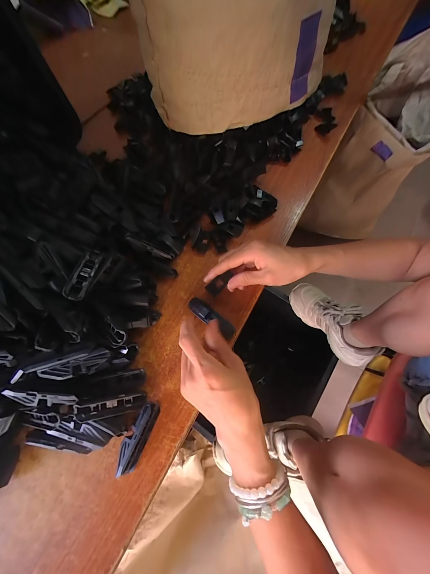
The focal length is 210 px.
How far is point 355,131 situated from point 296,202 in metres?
0.47

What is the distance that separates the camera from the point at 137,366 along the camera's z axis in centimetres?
27.5

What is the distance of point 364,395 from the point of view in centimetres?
51.0

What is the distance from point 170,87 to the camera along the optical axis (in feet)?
1.06

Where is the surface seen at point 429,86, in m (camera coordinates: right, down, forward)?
(0.632, -0.588, 0.617)

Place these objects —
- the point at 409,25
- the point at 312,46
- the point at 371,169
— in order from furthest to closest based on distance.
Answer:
the point at 409,25 → the point at 371,169 → the point at 312,46

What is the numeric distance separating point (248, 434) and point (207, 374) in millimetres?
75

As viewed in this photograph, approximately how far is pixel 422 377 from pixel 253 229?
332 mm

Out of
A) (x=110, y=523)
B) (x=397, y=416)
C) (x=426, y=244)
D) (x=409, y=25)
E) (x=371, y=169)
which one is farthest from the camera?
(x=409, y=25)

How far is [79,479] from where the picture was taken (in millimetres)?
231

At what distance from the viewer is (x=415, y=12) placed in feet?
2.37

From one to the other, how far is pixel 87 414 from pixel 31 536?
126 millimetres

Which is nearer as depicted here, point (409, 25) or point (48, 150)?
point (48, 150)

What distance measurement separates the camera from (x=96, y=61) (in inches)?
21.66

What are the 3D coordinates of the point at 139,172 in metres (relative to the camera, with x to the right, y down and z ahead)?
(-0.127, -0.192, 0.353)

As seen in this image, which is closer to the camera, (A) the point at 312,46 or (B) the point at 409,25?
(A) the point at 312,46

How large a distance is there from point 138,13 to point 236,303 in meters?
0.42

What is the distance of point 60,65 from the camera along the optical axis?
583 millimetres

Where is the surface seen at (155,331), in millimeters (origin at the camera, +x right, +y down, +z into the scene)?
(-82, 62, 290)

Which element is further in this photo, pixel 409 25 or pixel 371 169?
pixel 409 25

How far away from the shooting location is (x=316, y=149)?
40.0 cm

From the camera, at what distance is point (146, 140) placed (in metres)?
0.41

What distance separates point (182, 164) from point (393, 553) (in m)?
0.49
